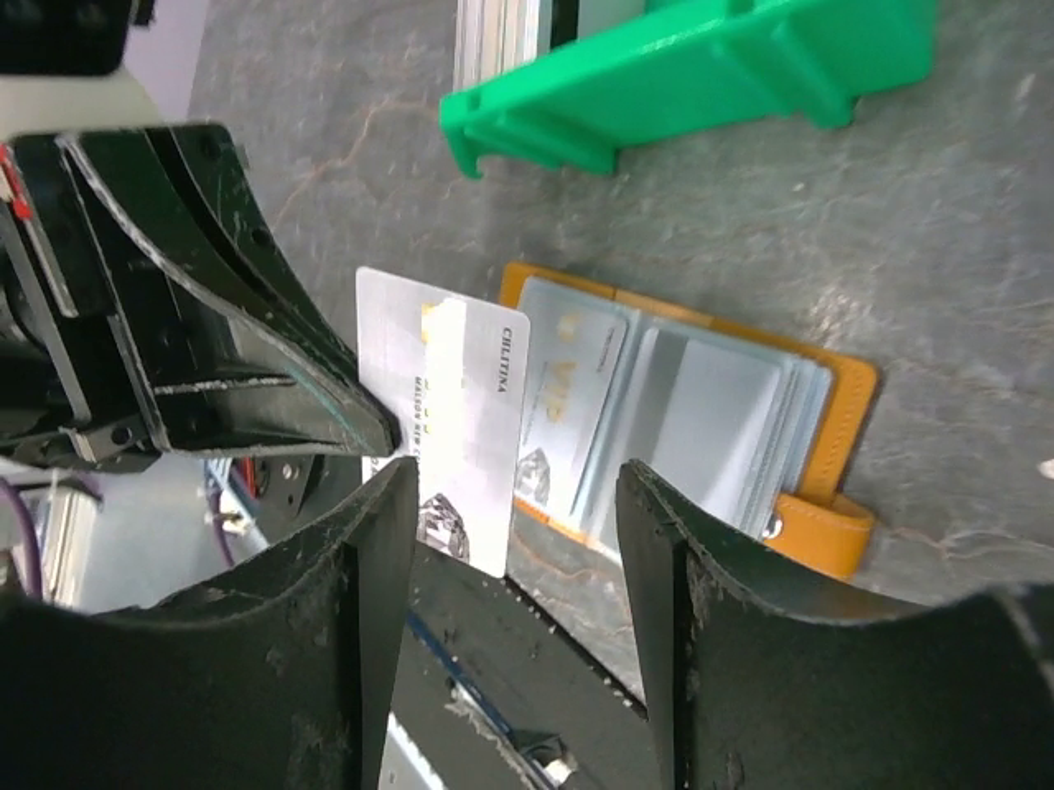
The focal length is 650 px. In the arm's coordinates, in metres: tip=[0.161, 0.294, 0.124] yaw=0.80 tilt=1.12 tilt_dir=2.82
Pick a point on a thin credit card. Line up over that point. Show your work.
Thin credit card: at (440, 353)
Spot straight below the gripper: (703, 461)
Gap right in the picture: about -0.027 m
Gap up in the picture: about 0.031 m
Picture right, in the arm's axes = (cos(yaw), sin(yaw)) = (cos(0.80), sin(0.80)) = (0.697, 0.717)
Picture up, in the arm's axes = (-sin(yaw), cos(yaw)) = (-0.717, 0.697)
Move = gap right * picture right + gap up * picture up = -0.027 * (0.697, 0.717) + 0.031 * (-0.717, 0.697) = (-0.041, 0.002) m
New position = tip + move = (0.161, 0.294) + (-0.041, 0.002) = (0.120, 0.296) m
Length of the move = sqrt((-0.041)^2 + 0.002^2) = 0.041 m
Lined up already (within 0.02 m)? 0.041 >= 0.02, so no
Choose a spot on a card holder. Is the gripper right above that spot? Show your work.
Card holder: at (820, 530)
Spot straight below the gripper: (703, 461)
Gap right in the picture: about 0.037 m
Gap up in the picture: about -0.021 m
Picture right, in the arm's axes = (cos(yaw), sin(yaw)) = (cos(0.80), sin(0.80)) = (0.697, 0.717)
Picture up, in the arm's axes = (-sin(yaw), cos(yaw)) = (-0.717, 0.697)
Move = gap right * picture right + gap up * picture up = 0.037 * (0.697, 0.717) + (-0.021) * (-0.717, 0.697) = (0.041, 0.012) m
New position = tip + move = (0.161, 0.294) + (0.041, 0.012) = (0.202, 0.306) m
Length of the move = sqrt(0.041^2 + 0.012^2) = 0.043 m
Lined up (within 0.02 m)? 0.043 >= 0.02, so no
